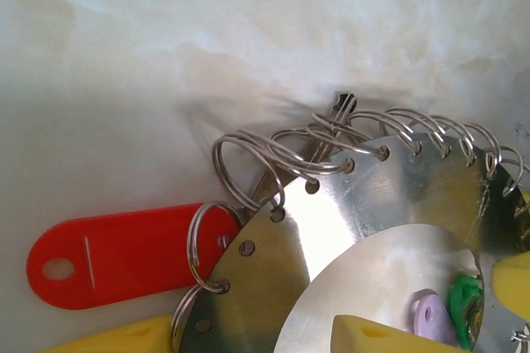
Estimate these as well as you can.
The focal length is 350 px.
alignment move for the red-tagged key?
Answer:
left 3.6 centimetres, up 2.6 centimetres
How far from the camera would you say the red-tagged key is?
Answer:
7.8 centimetres
